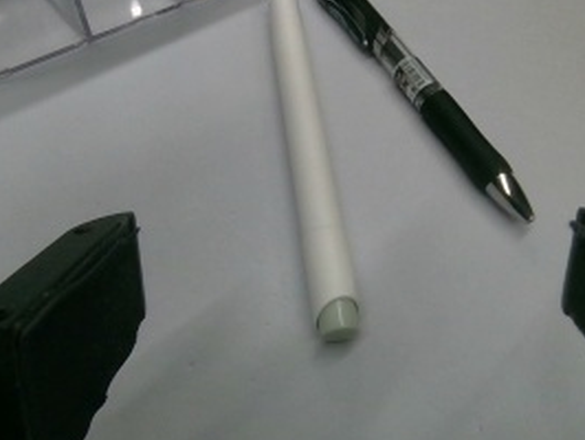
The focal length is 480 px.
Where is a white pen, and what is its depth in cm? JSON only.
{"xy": [311, 170], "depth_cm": 14.7}
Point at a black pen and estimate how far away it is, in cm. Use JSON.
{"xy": [425, 93], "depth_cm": 16.9}
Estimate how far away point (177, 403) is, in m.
0.113
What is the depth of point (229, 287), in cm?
13.1
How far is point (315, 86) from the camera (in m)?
0.179
